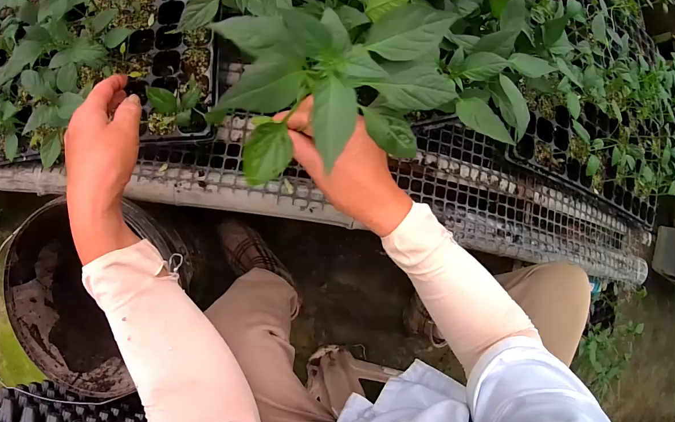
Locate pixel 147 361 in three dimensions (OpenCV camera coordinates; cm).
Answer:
(-13.9, 10.9, 21.6)

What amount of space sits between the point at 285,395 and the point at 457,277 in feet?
0.694

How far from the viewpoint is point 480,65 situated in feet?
0.884

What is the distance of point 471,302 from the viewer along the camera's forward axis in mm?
314

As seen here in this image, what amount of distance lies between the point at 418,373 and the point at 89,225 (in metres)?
0.473

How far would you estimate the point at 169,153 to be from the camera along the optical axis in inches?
18.40

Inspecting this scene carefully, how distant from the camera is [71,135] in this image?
0.217 meters

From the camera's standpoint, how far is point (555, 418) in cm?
15.3

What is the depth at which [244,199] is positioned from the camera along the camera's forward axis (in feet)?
1.584

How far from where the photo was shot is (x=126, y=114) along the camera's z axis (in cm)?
24.8

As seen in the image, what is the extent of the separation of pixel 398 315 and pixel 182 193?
23.53 inches

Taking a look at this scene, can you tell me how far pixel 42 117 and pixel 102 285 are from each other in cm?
20.5

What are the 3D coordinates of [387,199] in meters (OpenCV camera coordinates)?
(0.044, -0.011, 0.311)

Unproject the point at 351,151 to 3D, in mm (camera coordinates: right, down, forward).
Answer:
(13, -50, 298)

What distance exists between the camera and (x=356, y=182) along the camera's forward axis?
30.0 cm

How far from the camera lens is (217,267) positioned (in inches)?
29.40

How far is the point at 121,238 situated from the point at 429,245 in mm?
258

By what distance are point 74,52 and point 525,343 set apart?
1.690ft
